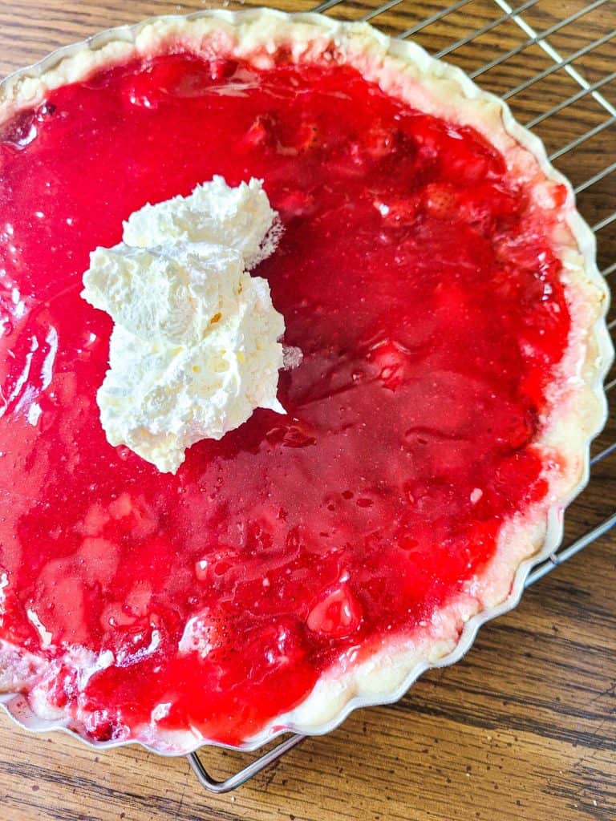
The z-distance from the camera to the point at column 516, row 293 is 0.422 meters.
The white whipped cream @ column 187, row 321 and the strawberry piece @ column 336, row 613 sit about 0.122 meters from each other.
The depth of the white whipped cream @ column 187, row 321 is 0.397 meters.
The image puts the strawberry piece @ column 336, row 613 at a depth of 0.400 meters.
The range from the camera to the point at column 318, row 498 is 0.406 meters.
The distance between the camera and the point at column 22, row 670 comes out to 0.415 meters.
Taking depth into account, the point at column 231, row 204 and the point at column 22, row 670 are 0.198 meters apart.
